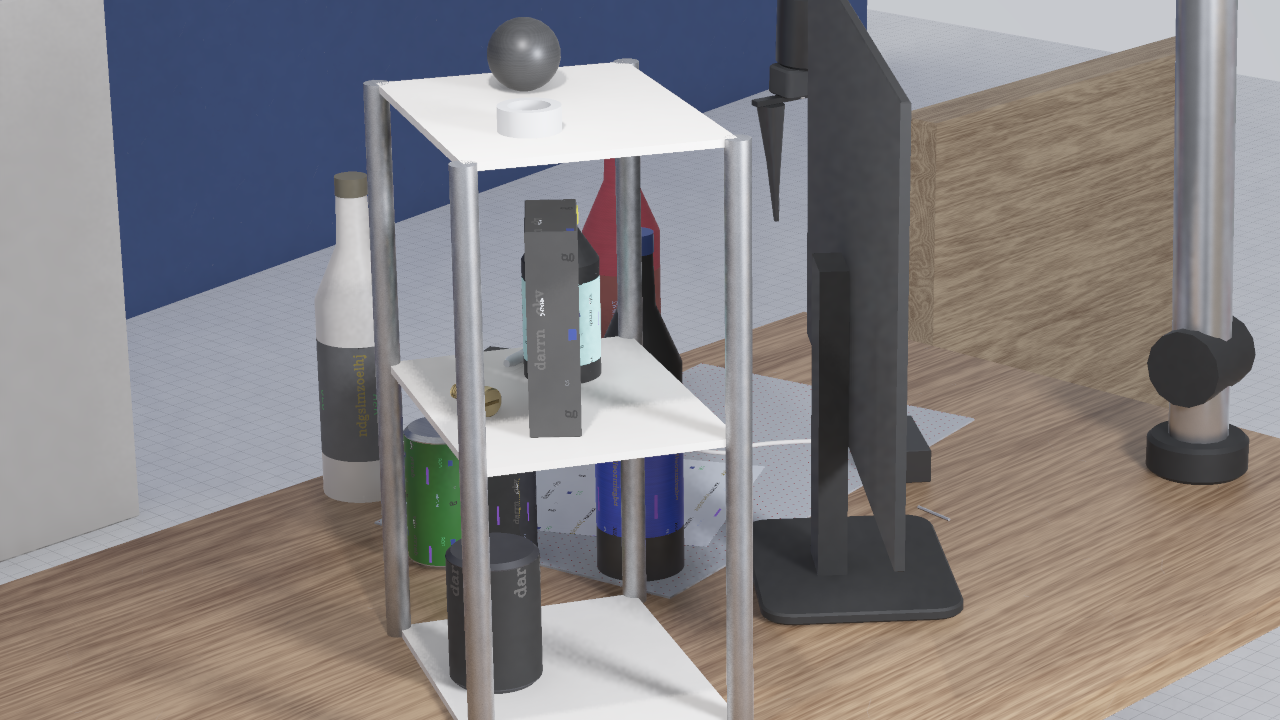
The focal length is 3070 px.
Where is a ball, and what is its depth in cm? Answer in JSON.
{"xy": [523, 54], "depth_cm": 232.5}
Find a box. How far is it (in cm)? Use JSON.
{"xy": [552, 318], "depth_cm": 226.2}
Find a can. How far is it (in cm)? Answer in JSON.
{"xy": [508, 612], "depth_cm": 238.4}
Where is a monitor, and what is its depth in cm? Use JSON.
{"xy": [855, 356], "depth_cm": 252.2}
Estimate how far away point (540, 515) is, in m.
2.784
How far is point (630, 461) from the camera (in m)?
2.550
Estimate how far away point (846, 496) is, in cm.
259.3
